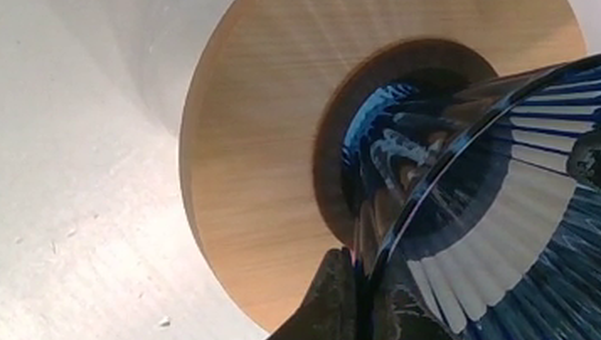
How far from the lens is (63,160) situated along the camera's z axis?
29.8 centimetres

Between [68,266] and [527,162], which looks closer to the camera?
[527,162]

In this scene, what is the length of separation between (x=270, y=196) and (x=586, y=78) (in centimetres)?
7.6

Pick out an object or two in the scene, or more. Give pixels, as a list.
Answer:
- round wooden ring (281, 106)

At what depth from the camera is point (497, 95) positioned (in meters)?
0.133

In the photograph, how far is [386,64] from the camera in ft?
0.568

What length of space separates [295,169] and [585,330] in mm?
82

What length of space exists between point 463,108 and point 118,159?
0.195 meters

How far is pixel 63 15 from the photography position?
0.281m

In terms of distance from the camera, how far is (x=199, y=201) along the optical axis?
6.56 inches

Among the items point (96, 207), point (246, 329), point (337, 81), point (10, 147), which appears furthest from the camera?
point (246, 329)

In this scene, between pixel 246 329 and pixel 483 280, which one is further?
pixel 246 329

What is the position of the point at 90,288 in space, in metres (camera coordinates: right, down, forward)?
(-0.089, 0.051, 0.319)

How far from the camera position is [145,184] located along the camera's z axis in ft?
1.030

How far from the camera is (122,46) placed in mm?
292

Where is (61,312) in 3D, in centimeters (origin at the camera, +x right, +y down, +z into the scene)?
(-10.0, 6.0, 31.7)

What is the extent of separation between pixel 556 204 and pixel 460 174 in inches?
1.00

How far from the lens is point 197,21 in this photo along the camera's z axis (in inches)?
11.81
